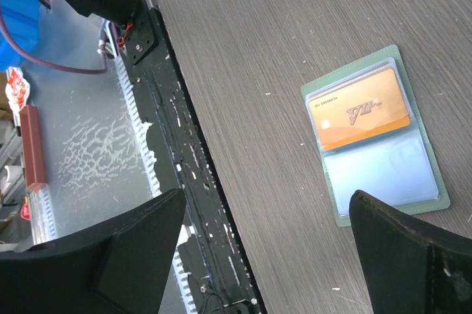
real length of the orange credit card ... 8.5 centimeters
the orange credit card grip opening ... 5.5 centimeters
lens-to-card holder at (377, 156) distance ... 27.0 centimeters
